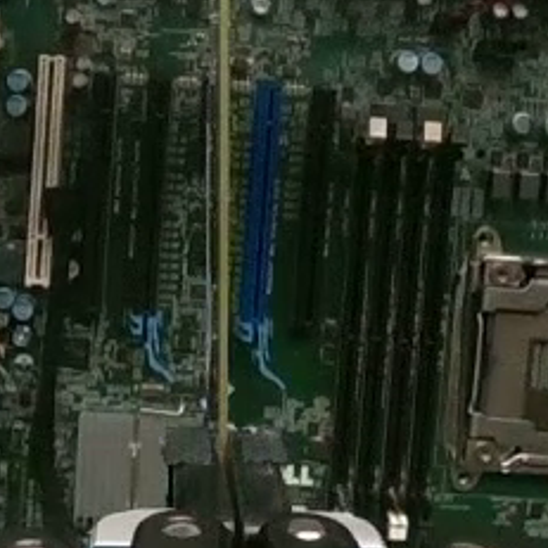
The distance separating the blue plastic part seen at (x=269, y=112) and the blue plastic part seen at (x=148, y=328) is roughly 9.2 cm.
